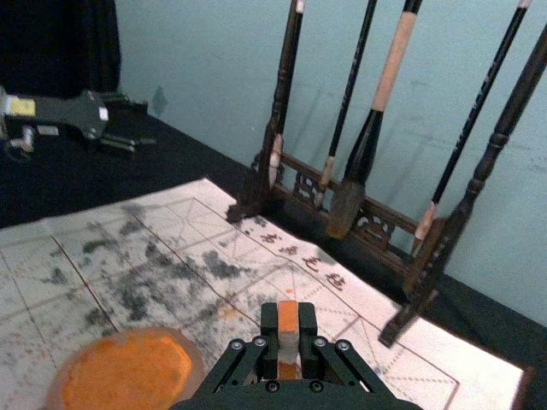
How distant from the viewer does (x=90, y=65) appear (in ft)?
2.810

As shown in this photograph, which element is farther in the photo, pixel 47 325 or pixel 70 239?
pixel 70 239

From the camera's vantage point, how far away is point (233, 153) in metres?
0.676

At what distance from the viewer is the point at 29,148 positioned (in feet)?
1.105

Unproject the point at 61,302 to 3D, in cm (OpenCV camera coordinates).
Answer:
(-19.3, 9.0, 30.8)

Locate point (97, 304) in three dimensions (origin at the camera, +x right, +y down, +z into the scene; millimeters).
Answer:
(-163, 93, 312)

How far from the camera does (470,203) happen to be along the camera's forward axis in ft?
0.925

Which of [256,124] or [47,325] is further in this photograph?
[256,124]

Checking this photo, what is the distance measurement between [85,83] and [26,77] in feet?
0.424

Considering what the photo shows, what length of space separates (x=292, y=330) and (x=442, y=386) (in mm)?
226

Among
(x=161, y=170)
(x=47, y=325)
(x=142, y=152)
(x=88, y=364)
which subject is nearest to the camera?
(x=88, y=364)

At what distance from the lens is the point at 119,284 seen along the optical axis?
1.108 ft

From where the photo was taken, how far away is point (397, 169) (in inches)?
17.90

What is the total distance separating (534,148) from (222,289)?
359mm

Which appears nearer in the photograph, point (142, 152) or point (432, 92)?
point (432, 92)

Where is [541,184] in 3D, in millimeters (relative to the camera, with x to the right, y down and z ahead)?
(285, -21, 352)

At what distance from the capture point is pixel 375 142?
32.3cm

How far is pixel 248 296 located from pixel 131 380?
140mm

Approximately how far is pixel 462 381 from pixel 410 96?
31.8cm

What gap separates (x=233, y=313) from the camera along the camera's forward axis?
0.327 metres

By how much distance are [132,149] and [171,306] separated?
177 mm

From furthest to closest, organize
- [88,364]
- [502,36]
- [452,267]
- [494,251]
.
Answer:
[452,267] > [494,251] > [502,36] > [88,364]

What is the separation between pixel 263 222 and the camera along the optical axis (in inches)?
19.07
